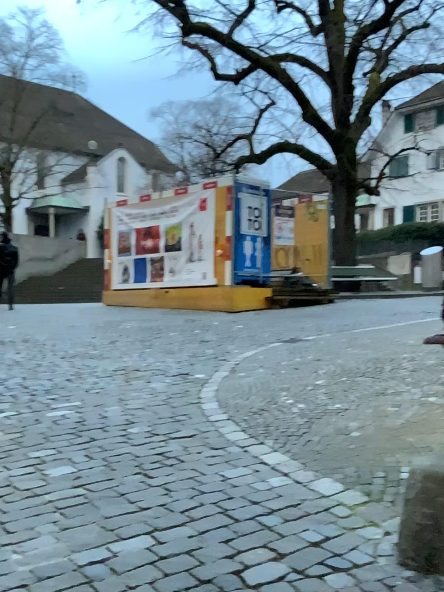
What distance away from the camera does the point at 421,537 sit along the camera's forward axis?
304 cm

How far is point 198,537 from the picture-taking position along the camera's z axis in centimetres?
332

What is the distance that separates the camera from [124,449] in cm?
470

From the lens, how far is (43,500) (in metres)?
3.76

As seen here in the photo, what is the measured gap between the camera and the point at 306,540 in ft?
10.9

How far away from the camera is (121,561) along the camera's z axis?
303 centimetres

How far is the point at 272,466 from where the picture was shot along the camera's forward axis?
14.5ft

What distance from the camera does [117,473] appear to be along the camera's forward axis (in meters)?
4.23

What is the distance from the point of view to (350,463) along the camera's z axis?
4393 millimetres
